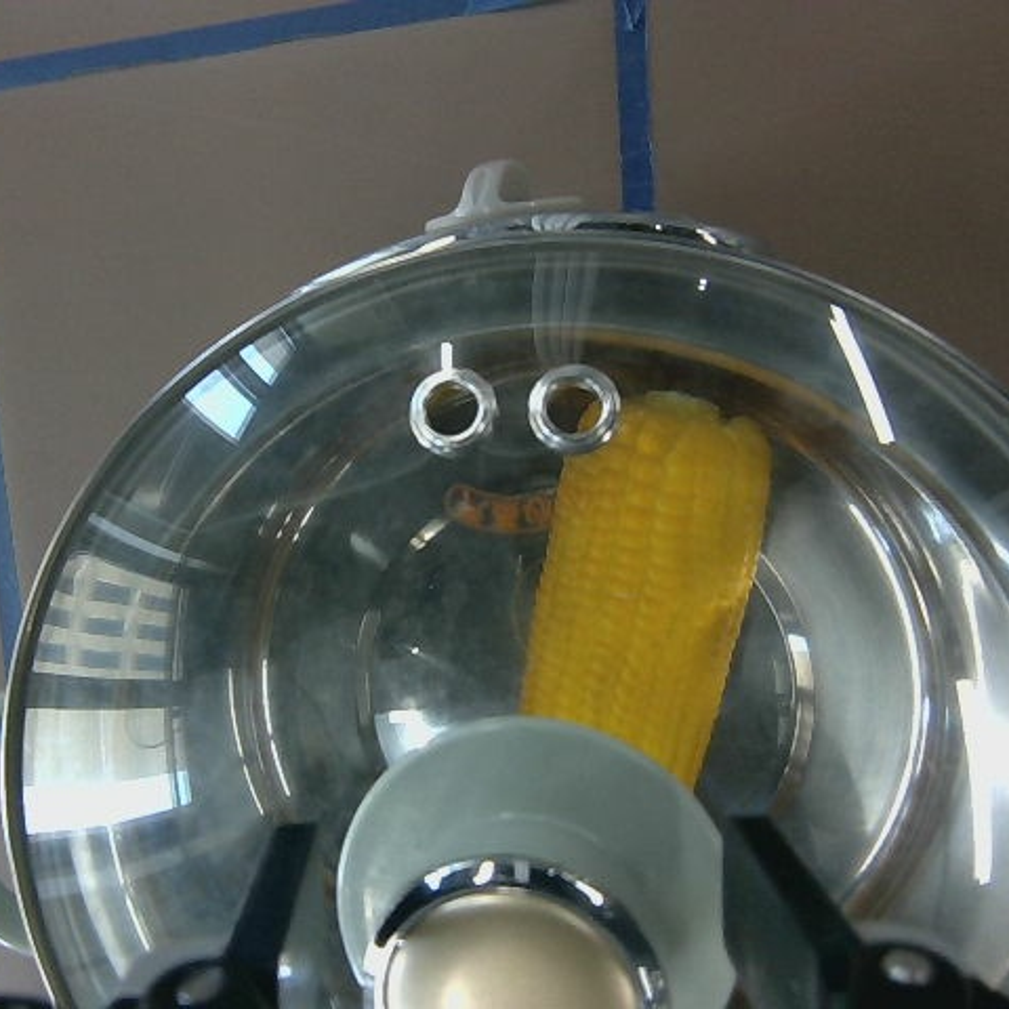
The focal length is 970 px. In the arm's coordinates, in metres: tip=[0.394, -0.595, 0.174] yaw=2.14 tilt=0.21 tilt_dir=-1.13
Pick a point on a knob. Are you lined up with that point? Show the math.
Knob: at (507, 970)
Where the gripper would land: (519, 863)
Error right in the picture ≈ 0.000 m
Error up in the picture ≈ -0.009 m
Picture right, in the arm's axes = (cos(yaw), sin(yaw)) = (cos(2.14), sin(2.14)) = (-0.539, 0.842)
Picture up, in the arm's axes = (-sin(yaw), cos(yaw)) = (-0.842, -0.539)
Move = error right · picture right + error up · picture up = 0.000 · (-0.539, 0.842) + (-0.009) · (-0.842, -0.539) = (0.008, 0.005) m
New position = tip + move = (0.394, -0.595) + (0.008, 0.005) = (0.402, -0.590) m
Distance to move = √(0.008² + 0.005²) = 0.009 m
Lined up (within 0.02 m)? 0.009 < 0.02, so yes
